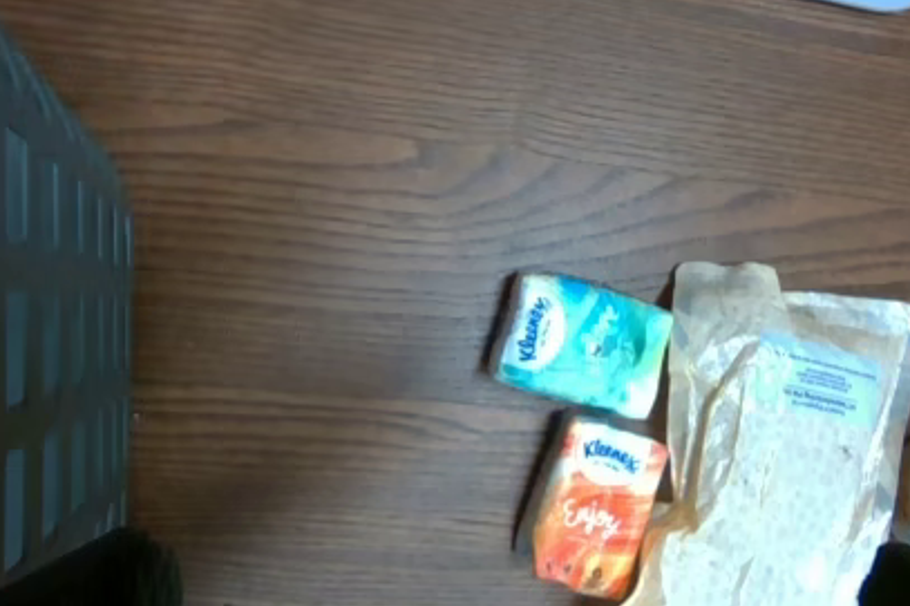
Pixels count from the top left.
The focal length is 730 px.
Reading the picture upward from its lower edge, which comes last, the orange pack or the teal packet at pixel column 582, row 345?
the teal packet
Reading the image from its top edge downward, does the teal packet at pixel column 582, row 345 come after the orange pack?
no
